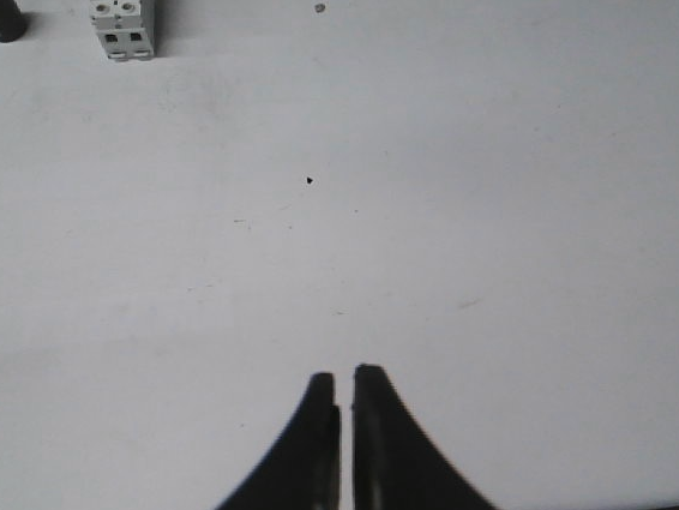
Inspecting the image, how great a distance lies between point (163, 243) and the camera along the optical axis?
0.39m

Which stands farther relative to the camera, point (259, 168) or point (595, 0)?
point (595, 0)

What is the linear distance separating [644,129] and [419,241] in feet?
0.66

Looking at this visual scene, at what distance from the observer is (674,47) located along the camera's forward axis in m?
0.48

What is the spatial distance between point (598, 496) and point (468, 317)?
120 millimetres

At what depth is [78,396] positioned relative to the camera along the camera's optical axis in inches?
13.49

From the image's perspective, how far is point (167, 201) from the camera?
0.40 metres

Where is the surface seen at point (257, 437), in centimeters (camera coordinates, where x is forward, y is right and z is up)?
(33.6, -4.6, -10.3)

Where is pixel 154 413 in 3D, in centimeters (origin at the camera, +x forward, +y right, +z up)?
(34.0, -10.6, -9.0)

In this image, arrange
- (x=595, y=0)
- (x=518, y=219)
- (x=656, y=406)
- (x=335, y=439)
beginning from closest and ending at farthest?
(x=335, y=439) < (x=656, y=406) < (x=518, y=219) < (x=595, y=0)

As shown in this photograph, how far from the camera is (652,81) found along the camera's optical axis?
1.528 feet

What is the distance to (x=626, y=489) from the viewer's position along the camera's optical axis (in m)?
0.33

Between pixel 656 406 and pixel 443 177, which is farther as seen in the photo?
pixel 443 177

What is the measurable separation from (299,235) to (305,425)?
1.009 ft

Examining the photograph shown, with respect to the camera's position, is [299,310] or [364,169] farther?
[364,169]

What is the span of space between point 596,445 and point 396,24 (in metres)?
0.34

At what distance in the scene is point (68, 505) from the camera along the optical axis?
31.8 cm

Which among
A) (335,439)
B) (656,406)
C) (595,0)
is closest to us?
(335,439)

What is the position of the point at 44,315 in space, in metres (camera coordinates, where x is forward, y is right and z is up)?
(0.364, -0.179, -0.036)

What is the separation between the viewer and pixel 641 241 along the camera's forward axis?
0.40 meters

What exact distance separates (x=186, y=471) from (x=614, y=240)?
1.009 feet

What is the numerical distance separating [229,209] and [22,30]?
22.8 cm

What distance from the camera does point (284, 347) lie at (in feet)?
1.18
